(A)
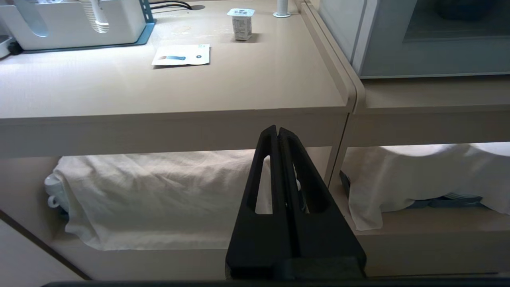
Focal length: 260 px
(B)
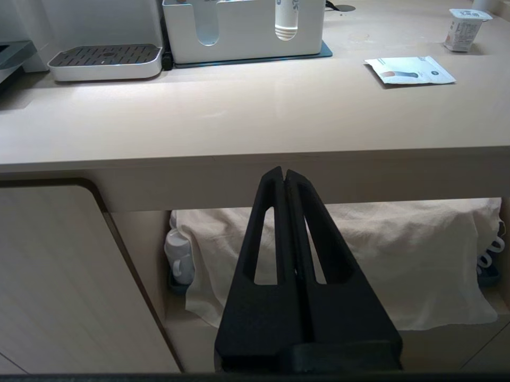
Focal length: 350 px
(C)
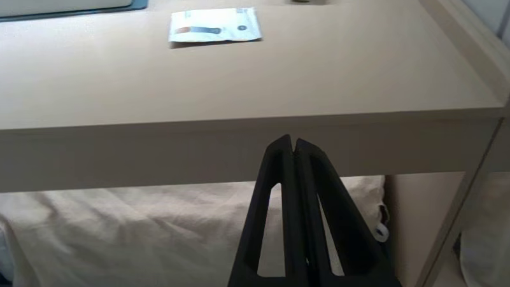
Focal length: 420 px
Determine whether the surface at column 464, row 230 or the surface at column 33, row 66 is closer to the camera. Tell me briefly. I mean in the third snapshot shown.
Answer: The surface at column 33, row 66.
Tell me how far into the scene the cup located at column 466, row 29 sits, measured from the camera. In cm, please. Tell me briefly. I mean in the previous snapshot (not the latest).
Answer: Roughly 63.3 centimetres from the viewpoint.
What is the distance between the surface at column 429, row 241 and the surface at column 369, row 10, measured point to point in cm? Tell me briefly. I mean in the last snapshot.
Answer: 36.6 centimetres or so.
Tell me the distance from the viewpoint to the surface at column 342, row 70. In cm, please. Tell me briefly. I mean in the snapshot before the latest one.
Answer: Its depth is about 61.1 centimetres.
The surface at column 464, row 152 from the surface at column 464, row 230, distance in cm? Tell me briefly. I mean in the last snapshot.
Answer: roughly 42.8 centimetres
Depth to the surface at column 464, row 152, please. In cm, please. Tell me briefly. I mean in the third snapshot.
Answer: Roughly 48.7 centimetres.
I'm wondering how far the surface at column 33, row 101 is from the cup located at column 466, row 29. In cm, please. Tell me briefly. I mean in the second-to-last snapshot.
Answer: About 77.2 centimetres, straight-line.
